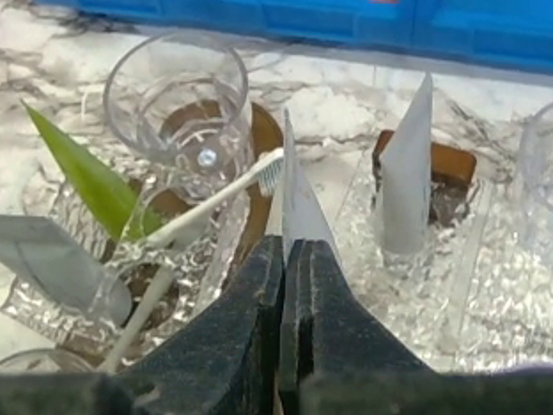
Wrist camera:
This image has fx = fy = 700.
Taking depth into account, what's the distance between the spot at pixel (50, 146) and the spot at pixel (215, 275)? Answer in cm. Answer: 10.6 cm
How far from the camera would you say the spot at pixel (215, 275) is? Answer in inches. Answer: 14.8 in
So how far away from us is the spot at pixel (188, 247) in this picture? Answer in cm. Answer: 37.2 cm
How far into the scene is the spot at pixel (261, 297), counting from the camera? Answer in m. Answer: 0.107 m
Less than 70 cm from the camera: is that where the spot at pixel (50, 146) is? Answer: yes
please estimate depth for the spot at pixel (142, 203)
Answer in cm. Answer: 38.1 cm
